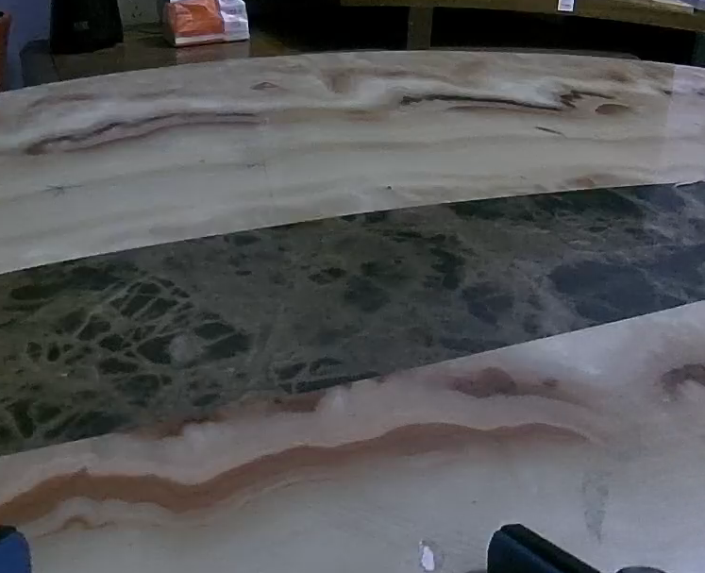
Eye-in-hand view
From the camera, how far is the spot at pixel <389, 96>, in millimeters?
around 463 millimeters

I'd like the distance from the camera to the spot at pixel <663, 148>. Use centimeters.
around 43.8 centimeters

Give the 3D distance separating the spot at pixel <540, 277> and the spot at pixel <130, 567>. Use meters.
around 0.191 meters

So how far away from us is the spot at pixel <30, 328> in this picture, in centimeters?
around 22.0 centimeters

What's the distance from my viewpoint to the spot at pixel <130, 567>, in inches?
around 5.7 inches

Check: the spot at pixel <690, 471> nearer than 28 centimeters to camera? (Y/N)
Y

